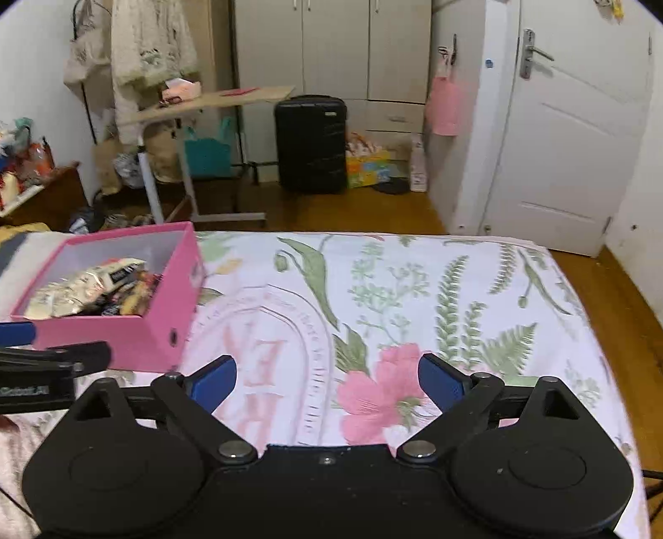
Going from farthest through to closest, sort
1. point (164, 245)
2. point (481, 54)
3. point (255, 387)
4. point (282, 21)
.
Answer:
point (282, 21) > point (481, 54) > point (164, 245) > point (255, 387)

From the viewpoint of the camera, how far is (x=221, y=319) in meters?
0.44

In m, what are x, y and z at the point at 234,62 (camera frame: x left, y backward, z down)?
(0.491, -1.305, -1.080)

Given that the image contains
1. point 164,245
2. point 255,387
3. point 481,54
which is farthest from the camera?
point 481,54

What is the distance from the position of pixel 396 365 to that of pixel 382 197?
1.47m

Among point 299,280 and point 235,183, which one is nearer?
point 299,280

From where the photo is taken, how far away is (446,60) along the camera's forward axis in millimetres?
1168

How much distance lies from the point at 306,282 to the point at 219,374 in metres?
0.39

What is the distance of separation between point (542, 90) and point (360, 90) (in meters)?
0.99

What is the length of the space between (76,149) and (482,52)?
2.13 m

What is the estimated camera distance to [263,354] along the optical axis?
388mm

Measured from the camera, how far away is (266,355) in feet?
1.27

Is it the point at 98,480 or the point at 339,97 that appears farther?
the point at 339,97

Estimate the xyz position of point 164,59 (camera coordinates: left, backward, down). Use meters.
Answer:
(0.817, -1.125, -1.065)

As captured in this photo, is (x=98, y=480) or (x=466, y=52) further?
(x=466, y=52)

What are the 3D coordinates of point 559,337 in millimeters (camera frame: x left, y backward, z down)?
(-358, -385, 99)

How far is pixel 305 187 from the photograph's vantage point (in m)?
1.69

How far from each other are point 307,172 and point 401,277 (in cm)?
127.4

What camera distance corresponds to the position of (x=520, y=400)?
0.235 ft

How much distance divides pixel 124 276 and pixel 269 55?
4.965ft

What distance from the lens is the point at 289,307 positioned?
0.46 metres

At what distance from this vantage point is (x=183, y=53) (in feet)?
4.07

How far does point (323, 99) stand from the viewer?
4.642 feet
